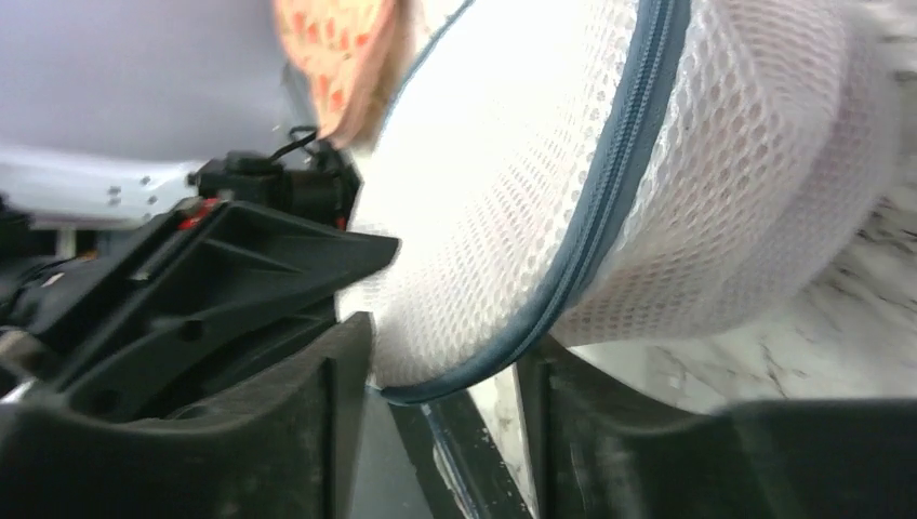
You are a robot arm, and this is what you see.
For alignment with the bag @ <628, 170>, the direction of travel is right.
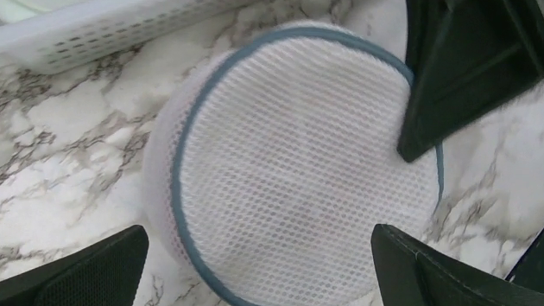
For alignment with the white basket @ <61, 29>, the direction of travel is left.
